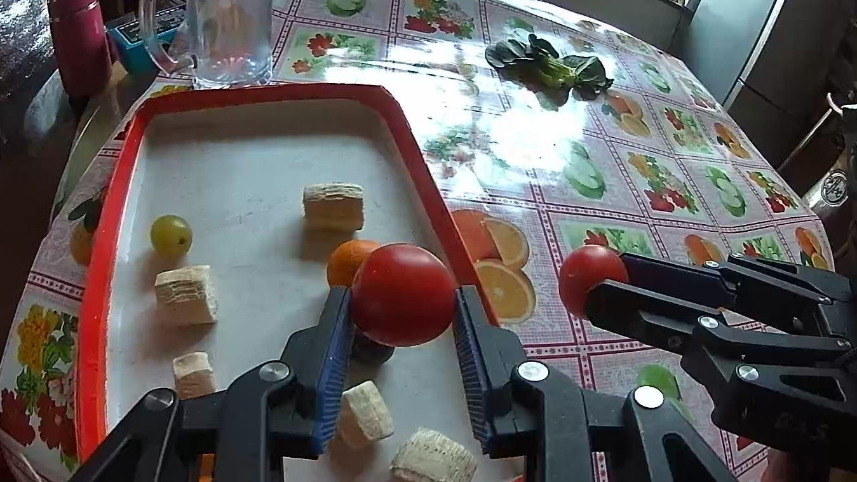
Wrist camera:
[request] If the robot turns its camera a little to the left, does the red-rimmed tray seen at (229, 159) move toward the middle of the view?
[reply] yes
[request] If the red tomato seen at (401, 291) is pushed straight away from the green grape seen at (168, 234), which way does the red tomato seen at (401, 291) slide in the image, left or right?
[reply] right
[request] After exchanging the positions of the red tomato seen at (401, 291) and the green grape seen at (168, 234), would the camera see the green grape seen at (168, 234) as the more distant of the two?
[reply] no
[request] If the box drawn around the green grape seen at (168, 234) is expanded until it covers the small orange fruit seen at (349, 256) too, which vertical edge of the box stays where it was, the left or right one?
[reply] left
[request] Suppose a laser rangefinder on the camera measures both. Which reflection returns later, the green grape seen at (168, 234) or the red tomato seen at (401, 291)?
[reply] the green grape
